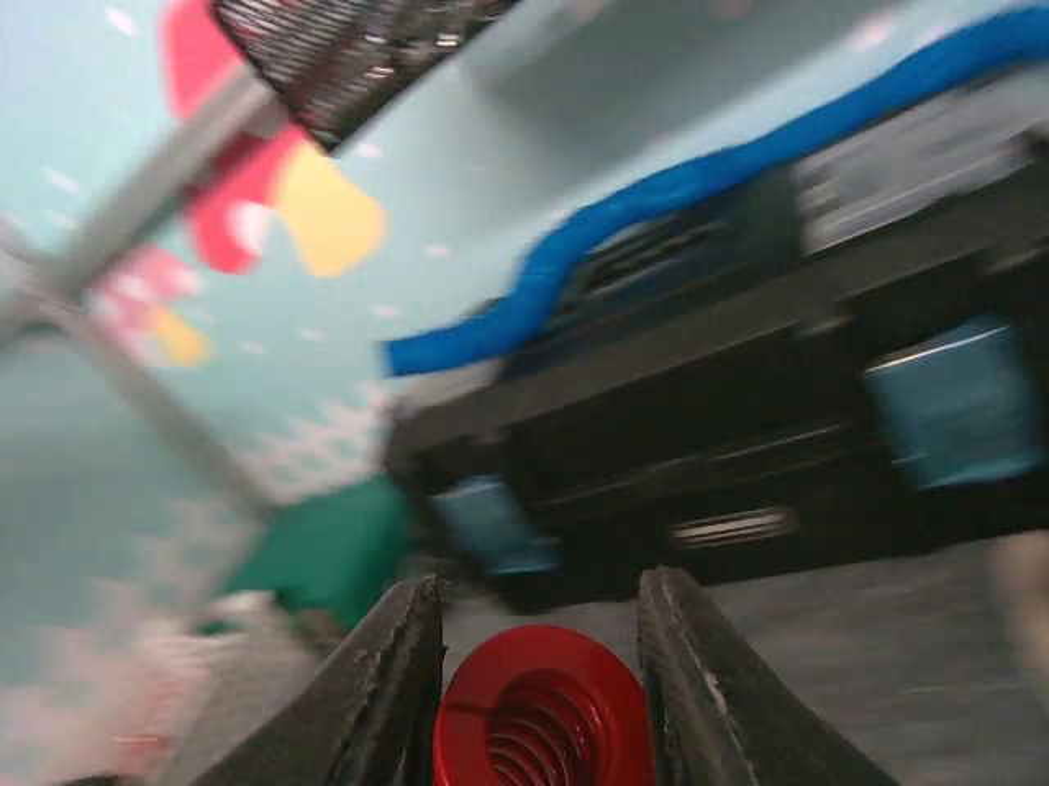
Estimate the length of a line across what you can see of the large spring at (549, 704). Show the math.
Physical size: about 2.7 cm
Opposite edges: (440, 704), (646, 704)
Size in pixels = 646 - 440 = 206 px
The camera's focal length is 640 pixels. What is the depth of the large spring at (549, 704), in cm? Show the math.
Depth = focal length * physical size / size in pixels = 640 * 2.7 / 206 = 8.4 cm
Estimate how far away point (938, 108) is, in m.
0.31
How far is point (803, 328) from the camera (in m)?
0.27
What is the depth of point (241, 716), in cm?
51.5
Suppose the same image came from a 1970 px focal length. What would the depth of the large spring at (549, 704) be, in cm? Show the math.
Depth = focal length * physical size / size in pixels = 1970 * 2.7 / 206 = 25.8 cm
